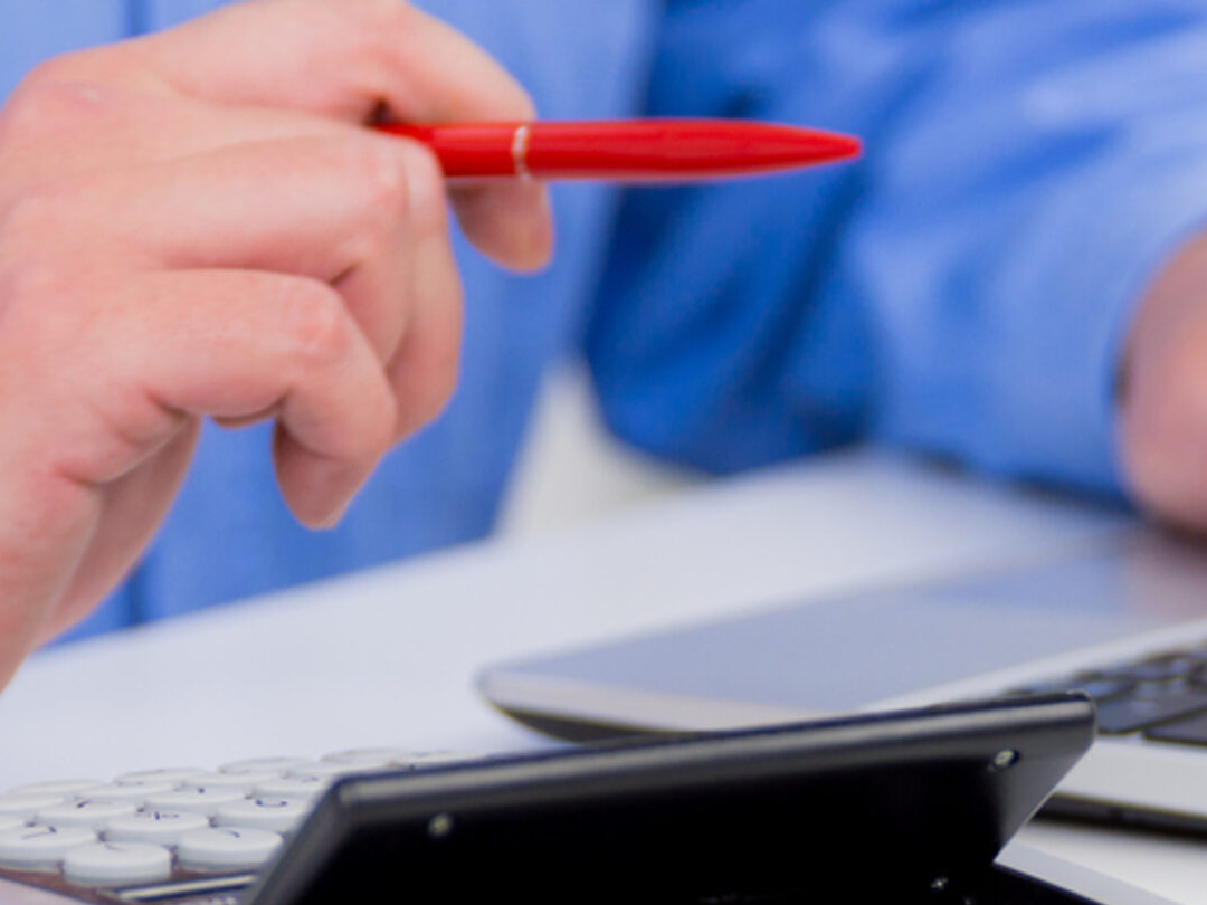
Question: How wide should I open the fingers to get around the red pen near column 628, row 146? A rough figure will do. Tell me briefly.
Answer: 0.01 m, roughly.

